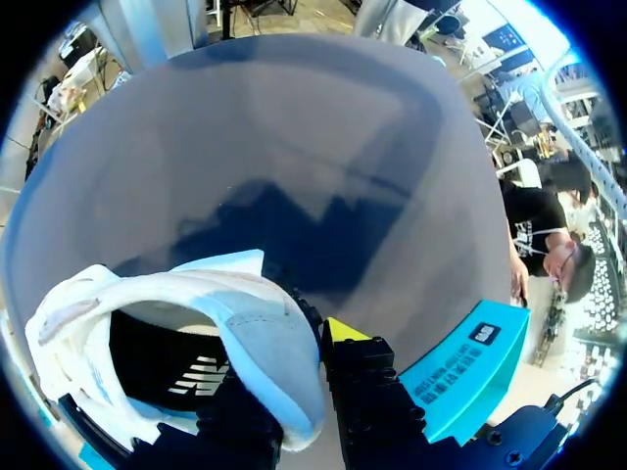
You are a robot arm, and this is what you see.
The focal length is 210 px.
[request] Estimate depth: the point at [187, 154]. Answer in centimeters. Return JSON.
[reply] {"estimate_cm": 20.0}
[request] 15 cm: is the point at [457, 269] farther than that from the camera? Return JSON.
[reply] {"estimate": true}
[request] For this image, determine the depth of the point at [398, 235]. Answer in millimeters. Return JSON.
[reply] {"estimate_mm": 275}
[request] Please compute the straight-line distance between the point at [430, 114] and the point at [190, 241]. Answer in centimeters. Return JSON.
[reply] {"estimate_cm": 46.4}
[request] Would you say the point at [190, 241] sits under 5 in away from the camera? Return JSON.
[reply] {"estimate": false}
